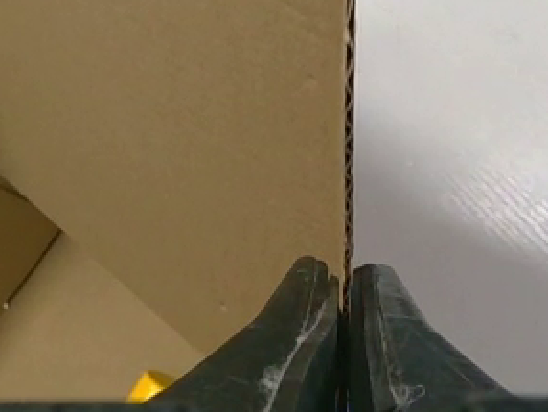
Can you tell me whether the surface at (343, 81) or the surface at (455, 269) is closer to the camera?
Going with the surface at (343, 81).
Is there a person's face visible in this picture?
No, there isn't.
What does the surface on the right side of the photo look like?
It is a smooth, pale grey or white surface with a soft shine.
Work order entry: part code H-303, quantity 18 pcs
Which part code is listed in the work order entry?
H-303
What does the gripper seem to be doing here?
Gripping the edge of a cardboard flap
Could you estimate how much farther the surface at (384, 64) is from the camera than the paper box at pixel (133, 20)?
It's 0.167 metres farther away.
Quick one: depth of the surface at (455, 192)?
I'd estimate 0.315 metres.
